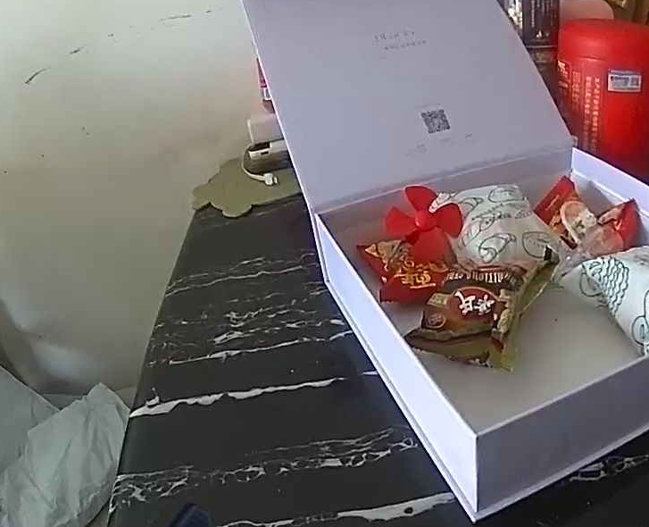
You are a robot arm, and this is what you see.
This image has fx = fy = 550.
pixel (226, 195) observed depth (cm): 58.9
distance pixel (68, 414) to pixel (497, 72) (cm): 65.2
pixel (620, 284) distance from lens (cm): 27.7
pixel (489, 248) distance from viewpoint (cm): 34.0
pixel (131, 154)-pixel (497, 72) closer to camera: pixel (497, 72)
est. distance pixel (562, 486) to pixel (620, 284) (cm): 12.2
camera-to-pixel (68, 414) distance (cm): 66.8
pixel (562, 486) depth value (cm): 22.7
